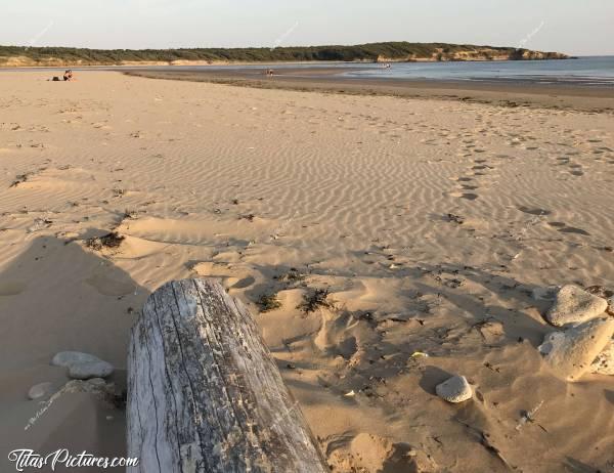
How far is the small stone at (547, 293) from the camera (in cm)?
401.6
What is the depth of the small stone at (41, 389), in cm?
289.2
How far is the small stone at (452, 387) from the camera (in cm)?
292.2
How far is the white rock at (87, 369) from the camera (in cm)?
304.3
